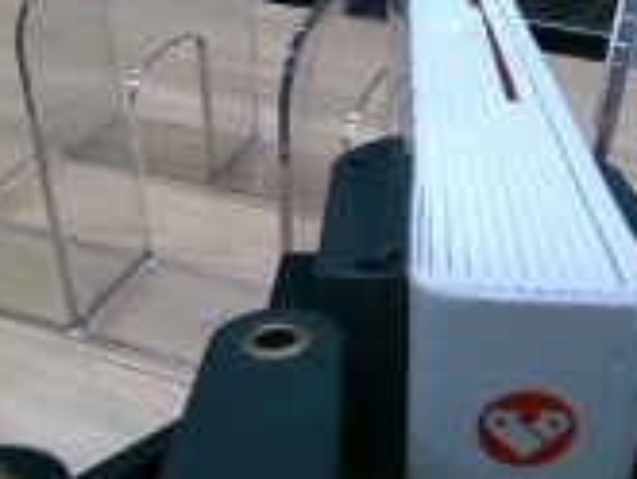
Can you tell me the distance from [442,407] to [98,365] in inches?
9.53

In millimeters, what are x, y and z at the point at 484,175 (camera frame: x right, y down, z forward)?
(17, -6, 82)

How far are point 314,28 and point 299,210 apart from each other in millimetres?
51

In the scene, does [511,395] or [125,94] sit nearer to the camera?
[511,395]

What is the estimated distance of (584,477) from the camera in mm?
73

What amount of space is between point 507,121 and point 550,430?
0.037 m

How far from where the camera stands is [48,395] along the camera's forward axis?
0.286 metres

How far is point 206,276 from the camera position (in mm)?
327

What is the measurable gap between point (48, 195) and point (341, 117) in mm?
92

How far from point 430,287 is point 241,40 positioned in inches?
11.95

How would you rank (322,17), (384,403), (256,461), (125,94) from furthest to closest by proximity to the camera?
(125,94) > (322,17) > (384,403) > (256,461)

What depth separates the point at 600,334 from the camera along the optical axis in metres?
0.067

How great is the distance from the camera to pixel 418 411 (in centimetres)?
7.2

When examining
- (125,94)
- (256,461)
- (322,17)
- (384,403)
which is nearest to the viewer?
(256,461)

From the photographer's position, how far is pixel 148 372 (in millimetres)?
292

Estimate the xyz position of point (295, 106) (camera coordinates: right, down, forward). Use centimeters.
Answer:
(-0.5, -3.4, 21.5)

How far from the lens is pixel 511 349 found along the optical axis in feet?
0.223

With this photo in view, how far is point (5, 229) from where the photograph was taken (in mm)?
353

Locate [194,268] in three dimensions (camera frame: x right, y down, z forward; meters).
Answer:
(-0.046, 0.011, 0.331)

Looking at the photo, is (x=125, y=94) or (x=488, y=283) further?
(x=125, y=94)

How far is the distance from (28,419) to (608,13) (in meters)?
0.242

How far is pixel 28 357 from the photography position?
30.0cm

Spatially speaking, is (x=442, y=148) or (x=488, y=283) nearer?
(x=488, y=283)
